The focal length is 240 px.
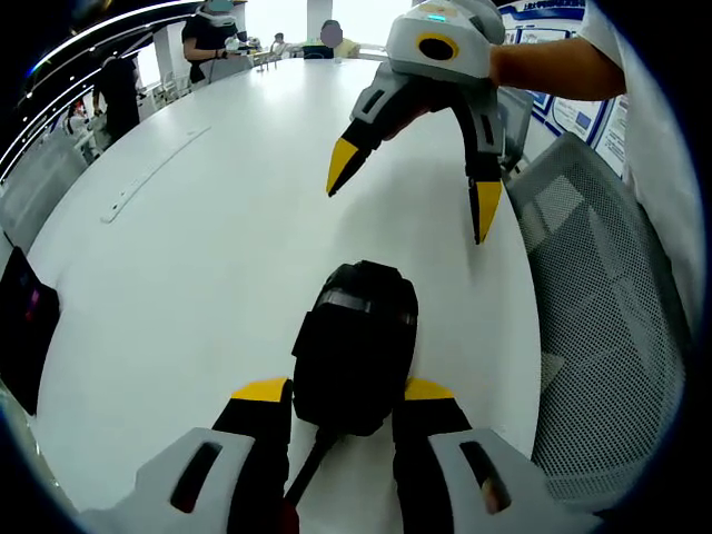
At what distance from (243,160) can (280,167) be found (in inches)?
2.79

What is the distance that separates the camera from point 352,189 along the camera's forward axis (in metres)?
0.264

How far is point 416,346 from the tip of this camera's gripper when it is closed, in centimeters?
7.6

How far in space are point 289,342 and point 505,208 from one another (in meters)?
0.318

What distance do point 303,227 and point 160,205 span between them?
22.6 cm

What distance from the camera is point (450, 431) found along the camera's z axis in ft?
0.208

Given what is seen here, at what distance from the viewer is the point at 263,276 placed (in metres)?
0.197

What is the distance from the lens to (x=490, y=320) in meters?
0.186

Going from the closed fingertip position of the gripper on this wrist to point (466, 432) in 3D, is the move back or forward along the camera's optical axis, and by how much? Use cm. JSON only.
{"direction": "back", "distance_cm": 5.8}

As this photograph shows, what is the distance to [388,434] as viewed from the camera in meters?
0.131

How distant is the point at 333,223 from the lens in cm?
23.4

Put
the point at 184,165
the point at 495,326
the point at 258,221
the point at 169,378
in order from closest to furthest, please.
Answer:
the point at 169,378, the point at 495,326, the point at 258,221, the point at 184,165

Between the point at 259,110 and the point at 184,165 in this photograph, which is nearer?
the point at 184,165

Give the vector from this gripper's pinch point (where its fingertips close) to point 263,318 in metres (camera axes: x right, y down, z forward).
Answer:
(-0.073, -0.019, 0.062)

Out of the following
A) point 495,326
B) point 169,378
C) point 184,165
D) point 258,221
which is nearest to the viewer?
point 169,378

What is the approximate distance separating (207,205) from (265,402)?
0.251 m

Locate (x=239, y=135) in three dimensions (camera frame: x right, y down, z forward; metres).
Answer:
(-0.204, -0.249, 0.351)

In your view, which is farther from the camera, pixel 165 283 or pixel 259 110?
pixel 259 110

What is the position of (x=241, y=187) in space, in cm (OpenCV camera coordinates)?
(-13.5, -10.3, 26.1)

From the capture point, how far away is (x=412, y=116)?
170 mm

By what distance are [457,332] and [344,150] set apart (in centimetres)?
17.9

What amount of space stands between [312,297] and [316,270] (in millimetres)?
26

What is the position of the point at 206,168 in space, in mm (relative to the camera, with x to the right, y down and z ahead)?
(-219, -154, 288)

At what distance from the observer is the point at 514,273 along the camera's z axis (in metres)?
0.216

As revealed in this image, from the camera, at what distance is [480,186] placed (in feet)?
0.491

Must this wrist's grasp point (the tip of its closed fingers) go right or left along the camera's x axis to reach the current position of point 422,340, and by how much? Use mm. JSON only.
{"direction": "right", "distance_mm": 54}

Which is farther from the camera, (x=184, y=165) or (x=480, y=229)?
(x=184, y=165)
